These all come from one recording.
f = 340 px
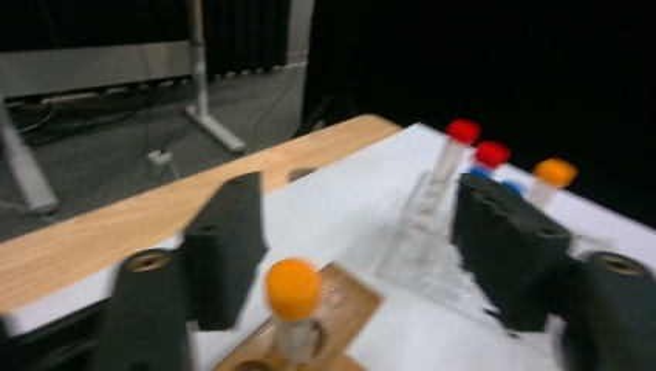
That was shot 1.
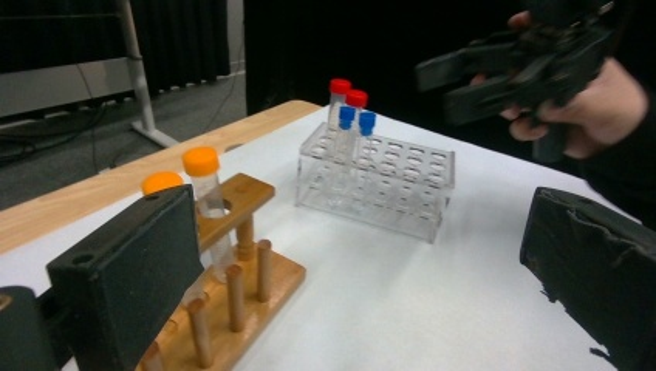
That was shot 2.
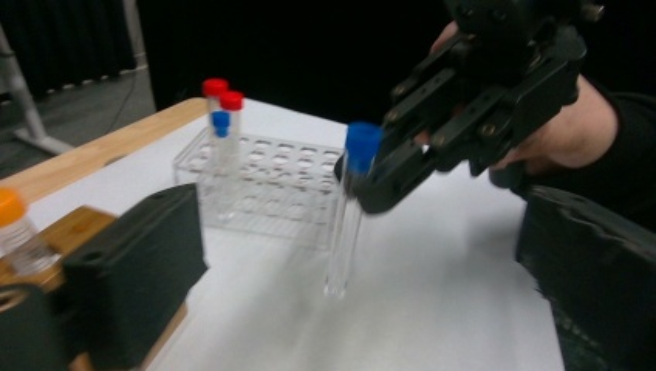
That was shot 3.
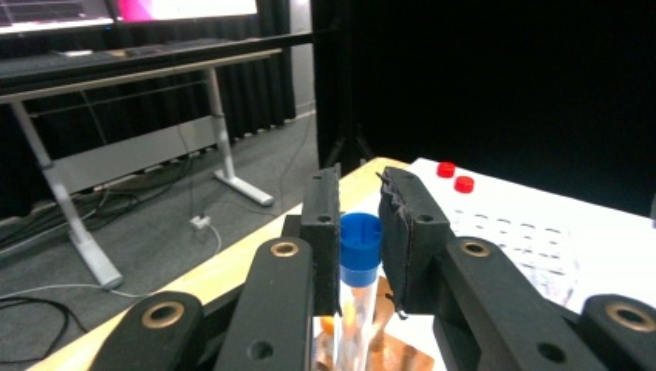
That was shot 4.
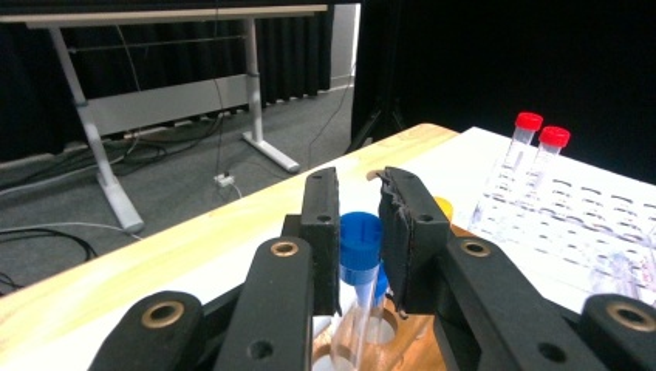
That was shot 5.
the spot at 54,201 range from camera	139.8 centimeters
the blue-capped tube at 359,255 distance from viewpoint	8.6 centimeters
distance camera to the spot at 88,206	138.4 centimeters
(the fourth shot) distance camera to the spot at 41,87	79.7 centimeters
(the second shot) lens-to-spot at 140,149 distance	161.7 centimeters
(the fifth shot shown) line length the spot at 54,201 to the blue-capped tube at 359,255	174.6 centimeters
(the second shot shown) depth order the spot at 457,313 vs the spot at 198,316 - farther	the spot at 457,313
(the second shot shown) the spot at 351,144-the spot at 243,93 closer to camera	the spot at 351,144
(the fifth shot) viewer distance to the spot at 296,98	257.2 centimeters
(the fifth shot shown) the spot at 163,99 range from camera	151.1 centimeters
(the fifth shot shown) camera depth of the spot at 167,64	174.3 centimeters
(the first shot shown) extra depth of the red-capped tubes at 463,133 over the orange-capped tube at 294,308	13.8 centimeters
